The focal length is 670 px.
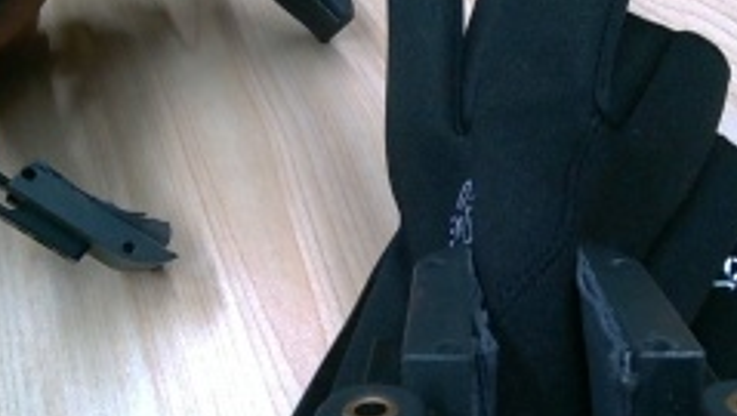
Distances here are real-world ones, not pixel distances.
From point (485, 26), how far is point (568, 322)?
0.055m

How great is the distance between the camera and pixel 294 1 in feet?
0.721

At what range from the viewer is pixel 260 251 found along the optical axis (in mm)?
190

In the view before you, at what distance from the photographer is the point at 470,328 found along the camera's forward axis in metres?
0.078

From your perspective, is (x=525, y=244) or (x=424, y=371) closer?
(x=424, y=371)

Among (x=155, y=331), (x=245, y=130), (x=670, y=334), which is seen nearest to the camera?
(x=670, y=334)

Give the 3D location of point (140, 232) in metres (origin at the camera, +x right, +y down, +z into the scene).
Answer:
(-0.056, 0.007, 0.178)

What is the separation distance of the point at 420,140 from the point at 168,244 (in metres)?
0.104

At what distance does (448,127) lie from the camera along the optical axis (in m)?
0.115

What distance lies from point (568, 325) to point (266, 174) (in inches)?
5.06

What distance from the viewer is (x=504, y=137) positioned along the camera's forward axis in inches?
4.24

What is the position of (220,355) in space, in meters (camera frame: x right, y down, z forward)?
(-0.037, 0.038, 0.173)

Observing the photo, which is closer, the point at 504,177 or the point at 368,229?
the point at 504,177

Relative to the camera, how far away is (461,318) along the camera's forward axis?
0.081 metres

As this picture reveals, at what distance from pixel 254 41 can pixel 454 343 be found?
18.3 cm

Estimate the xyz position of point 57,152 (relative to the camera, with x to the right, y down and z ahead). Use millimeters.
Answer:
(-94, -16, 223)

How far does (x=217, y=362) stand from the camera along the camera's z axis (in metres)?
0.173

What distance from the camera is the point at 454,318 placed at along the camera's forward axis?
3.18 inches

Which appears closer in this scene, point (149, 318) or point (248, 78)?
point (149, 318)

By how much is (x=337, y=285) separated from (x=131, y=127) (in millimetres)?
92

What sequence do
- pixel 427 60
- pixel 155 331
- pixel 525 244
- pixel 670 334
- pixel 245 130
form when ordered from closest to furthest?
pixel 670 334 < pixel 525 244 < pixel 427 60 < pixel 155 331 < pixel 245 130

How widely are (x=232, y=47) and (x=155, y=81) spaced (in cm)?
2.7

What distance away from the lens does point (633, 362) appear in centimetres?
6.9
